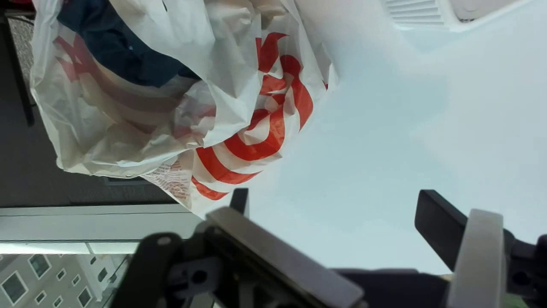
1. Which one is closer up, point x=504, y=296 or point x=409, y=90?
point x=504, y=296
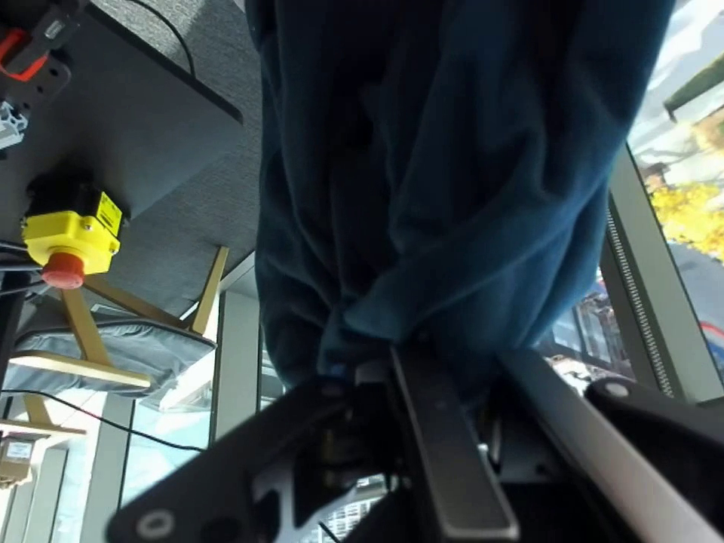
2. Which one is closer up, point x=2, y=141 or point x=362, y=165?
point x=362, y=165
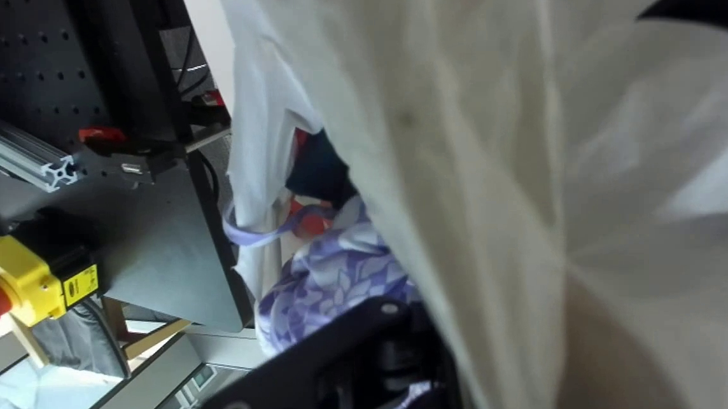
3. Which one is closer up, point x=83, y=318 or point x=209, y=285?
point x=209, y=285
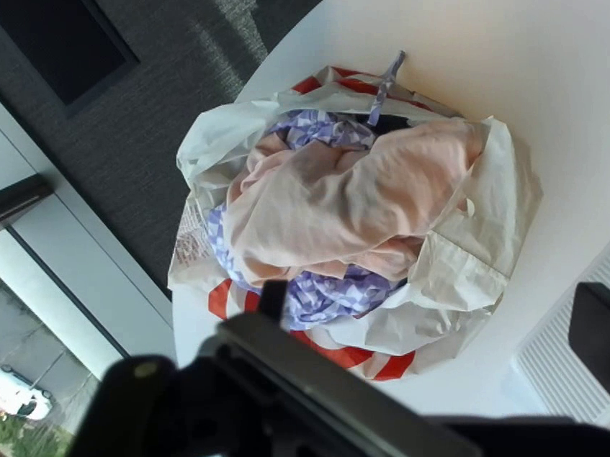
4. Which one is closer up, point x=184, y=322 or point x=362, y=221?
point x=362, y=221
